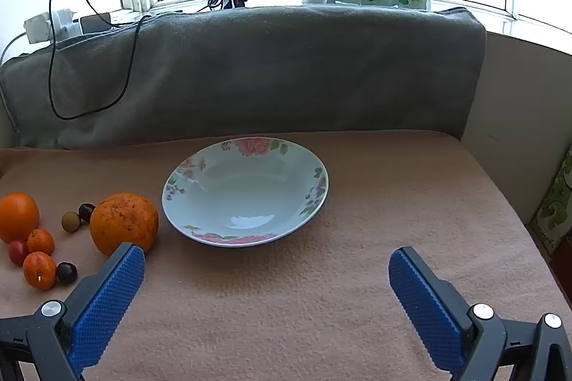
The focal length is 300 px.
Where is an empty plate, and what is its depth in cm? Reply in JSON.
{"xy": [246, 191], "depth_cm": 34.5}
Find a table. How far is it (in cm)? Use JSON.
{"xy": [311, 340], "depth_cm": 19.4}
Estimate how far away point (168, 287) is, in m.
0.246
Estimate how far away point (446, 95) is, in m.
0.368
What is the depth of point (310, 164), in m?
0.340
